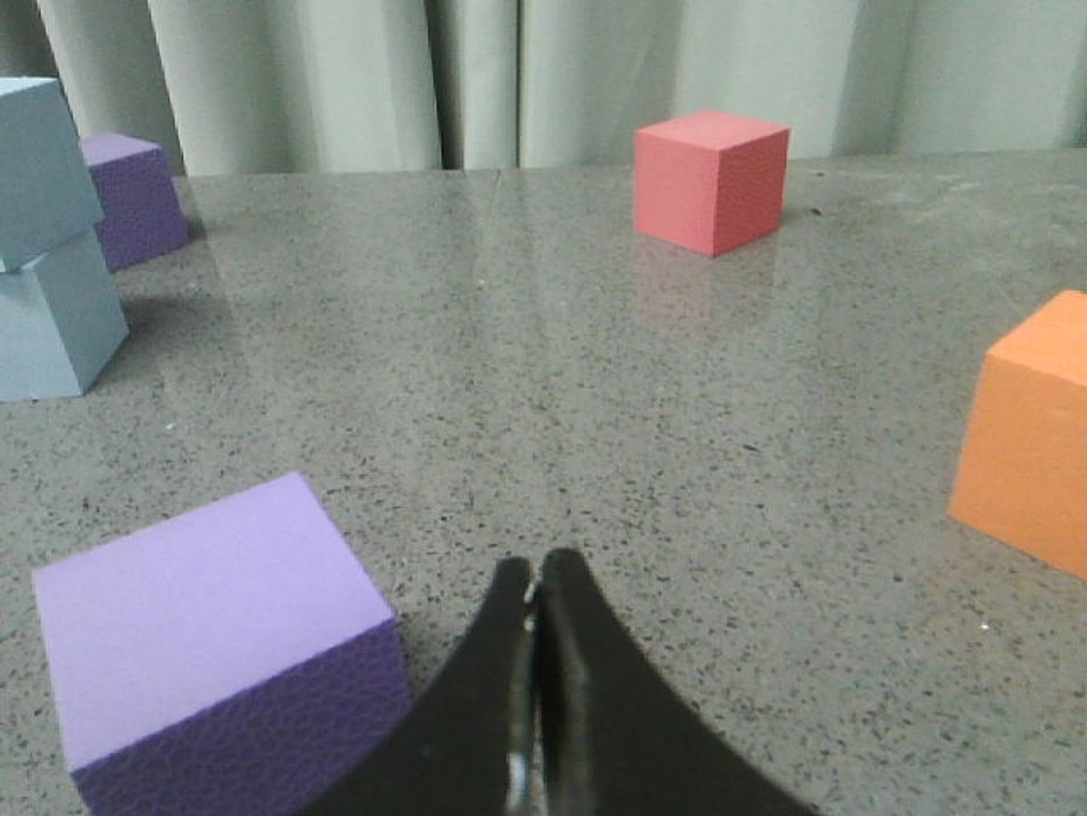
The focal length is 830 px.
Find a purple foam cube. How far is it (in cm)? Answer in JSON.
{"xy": [225, 641], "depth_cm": 16.7}
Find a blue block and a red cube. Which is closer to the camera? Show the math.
Blue block: pixel (51, 204), depth ≈ 34.8 cm
Red cube: pixel (707, 165), depth ≈ 44.7 cm
Depths: 34.8 < 44.7
Closer: blue block
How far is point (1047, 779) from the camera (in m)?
0.197
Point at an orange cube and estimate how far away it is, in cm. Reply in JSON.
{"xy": [1021, 485], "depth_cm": 25.4}
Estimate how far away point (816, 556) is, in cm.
26.4
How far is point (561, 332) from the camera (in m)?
0.398
